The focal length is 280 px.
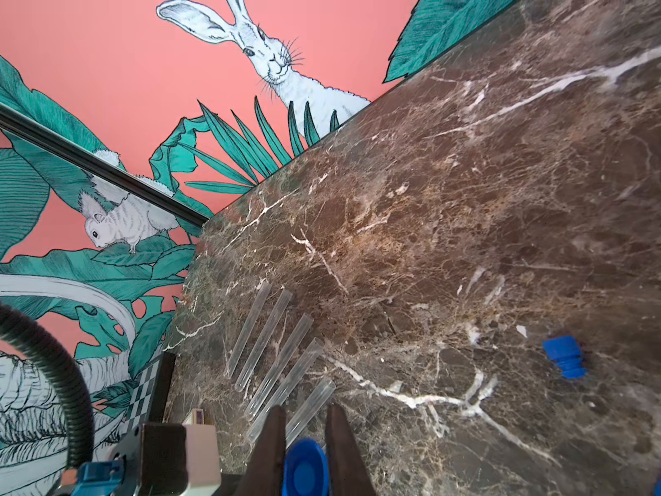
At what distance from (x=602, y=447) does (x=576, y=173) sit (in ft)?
0.537

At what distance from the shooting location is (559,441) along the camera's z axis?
6.75 inches

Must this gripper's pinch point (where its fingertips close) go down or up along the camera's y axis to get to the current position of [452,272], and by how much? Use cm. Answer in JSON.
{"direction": "up", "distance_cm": 3.3}

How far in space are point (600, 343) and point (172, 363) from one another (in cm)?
65.4

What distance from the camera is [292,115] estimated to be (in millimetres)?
511

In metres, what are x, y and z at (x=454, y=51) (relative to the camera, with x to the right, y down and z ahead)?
(0.147, -0.220, 0.357)

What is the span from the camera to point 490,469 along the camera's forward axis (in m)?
0.185

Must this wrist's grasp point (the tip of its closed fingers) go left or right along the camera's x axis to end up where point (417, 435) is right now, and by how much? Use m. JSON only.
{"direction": "right", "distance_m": 0.074}

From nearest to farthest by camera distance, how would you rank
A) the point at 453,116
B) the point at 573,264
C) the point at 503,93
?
the point at 573,264, the point at 503,93, the point at 453,116

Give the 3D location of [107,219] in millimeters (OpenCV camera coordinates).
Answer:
(-567, -68, 652)

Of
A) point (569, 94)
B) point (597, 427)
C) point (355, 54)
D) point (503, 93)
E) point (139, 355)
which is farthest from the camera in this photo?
point (139, 355)

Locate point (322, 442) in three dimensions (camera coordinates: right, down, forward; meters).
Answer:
(-0.009, 0.176, 0.267)

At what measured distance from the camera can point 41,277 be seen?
0.535 meters

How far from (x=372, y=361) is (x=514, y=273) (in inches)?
5.34

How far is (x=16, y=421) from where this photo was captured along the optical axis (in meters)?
0.467

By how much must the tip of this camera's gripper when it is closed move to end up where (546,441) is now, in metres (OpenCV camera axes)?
(0.135, 0.053, 0.081)

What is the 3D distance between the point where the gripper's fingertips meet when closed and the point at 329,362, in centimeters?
21.7

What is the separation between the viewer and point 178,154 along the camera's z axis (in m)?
0.613

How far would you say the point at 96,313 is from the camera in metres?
0.594

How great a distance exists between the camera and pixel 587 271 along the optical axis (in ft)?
0.640

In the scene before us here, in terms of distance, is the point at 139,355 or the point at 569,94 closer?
the point at 569,94

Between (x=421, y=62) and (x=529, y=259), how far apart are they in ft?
1.069

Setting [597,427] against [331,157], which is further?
[331,157]

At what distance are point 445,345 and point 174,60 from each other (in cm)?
54.7

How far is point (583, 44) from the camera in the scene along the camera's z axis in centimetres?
25.6

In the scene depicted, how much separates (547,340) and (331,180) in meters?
0.316

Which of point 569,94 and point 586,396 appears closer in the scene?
point 586,396
